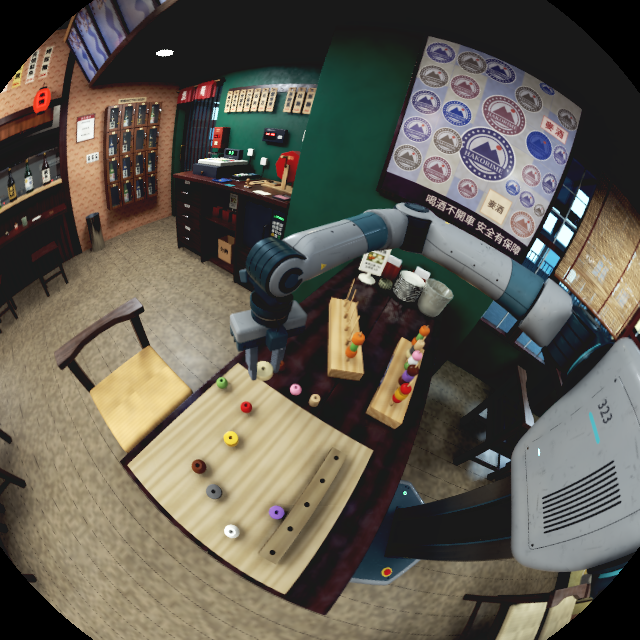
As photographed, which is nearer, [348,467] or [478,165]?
[348,467]

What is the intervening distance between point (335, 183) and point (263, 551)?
1507mm

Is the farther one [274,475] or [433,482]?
[433,482]

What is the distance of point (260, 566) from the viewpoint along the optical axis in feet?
0.895

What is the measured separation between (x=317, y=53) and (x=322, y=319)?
6.885 ft

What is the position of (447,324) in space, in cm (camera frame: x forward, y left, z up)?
(126.2, -75.6, -2.7)

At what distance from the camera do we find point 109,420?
0.621 meters

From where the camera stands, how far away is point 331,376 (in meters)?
0.687

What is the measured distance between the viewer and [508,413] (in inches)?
43.72

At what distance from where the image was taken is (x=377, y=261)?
1.091 metres

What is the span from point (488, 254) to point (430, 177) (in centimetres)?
80.6

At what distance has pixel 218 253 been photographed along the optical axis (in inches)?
85.99

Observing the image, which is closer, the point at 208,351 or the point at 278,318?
the point at 278,318

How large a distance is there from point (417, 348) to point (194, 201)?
2.254 metres

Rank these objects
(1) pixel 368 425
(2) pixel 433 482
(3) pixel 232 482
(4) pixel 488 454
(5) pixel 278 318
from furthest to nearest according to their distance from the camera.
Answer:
(4) pixel 488 454
(2) pixel 433 482
(1) pixel 368 425
(3) pixel 232 482
(5) pixel 278 318

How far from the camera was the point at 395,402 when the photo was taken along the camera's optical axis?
1.890ft

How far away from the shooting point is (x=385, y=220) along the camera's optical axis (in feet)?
1.348

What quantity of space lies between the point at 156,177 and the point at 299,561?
12.591 feet

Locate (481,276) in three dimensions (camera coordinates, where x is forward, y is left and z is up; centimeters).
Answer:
(36.3, -30.0, 8.1)

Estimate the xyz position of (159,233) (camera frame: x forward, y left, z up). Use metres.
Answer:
(2.549, 2.184, 1.177)

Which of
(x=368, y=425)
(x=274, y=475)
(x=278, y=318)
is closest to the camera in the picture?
(x=278, y=318)

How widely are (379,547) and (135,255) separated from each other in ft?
10.775

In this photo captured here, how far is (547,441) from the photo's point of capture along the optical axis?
20.9 cm
